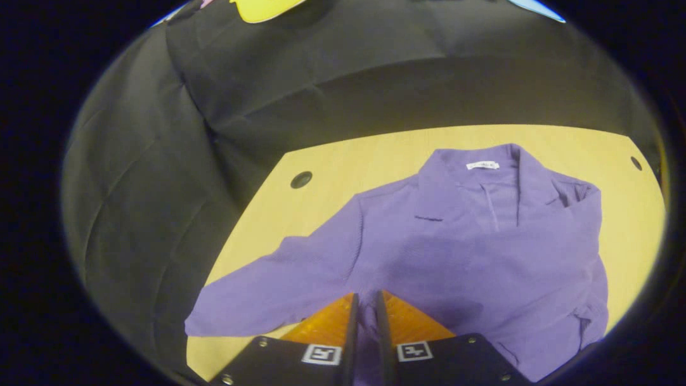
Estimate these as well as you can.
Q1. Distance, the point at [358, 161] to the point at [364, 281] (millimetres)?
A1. 278 mm

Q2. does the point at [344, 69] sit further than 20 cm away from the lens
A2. yes

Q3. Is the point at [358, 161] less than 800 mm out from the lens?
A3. yes

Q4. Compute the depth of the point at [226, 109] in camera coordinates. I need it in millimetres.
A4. 485 mm

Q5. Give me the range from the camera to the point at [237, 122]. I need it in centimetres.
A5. 51.9 cm

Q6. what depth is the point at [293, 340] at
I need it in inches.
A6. 2.8 in

